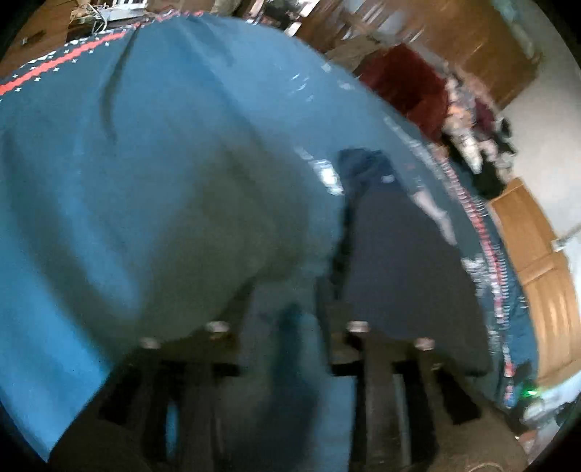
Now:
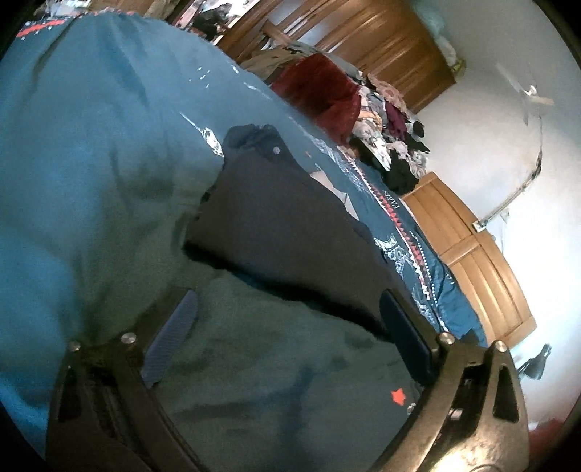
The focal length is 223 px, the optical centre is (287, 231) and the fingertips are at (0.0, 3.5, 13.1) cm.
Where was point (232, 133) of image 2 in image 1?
[345, 159]
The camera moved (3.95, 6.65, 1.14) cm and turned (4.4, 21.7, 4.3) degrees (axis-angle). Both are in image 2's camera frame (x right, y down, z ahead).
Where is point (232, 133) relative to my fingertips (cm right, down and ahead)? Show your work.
In image 1: (345, 159)
Lens distortion: too large to triangulate
Estimated depth ≈ 27.7 cm
Right of the camera ≈ -7.6 cm
Down from the camera ≈ -13.4 cm
Offset = (right, down, depth) - fingertips = (-7.6, -13.4, 27.7) - (0.0, 3.5, 13.1) = (-7.6, -16.9, 14.6) cm
Between the fingers? no
